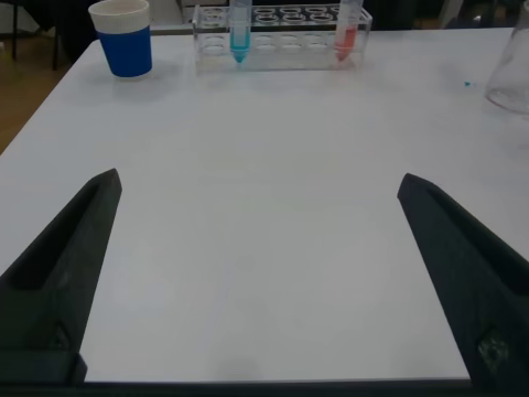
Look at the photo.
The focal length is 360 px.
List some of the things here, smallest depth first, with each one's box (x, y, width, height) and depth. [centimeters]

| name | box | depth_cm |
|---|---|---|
| blue and white cup | [88, 0, 64, 78] | 43.9 |
| tube with blue liquid | [229, 0, 23, 64] | 46.2 |
| tube with red liquid | [334, 0, 30, 62] | 46.6 |
| clear test tube rack | [192, 4, 181, 68] | 49.1 |

